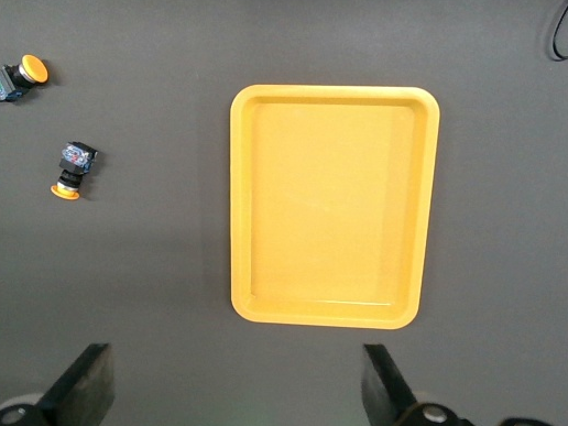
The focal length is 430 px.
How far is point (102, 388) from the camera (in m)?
0.144
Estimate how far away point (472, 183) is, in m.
0.574
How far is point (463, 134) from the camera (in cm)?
56.0
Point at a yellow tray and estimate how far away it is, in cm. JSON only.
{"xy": [334, 163], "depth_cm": 58.4}
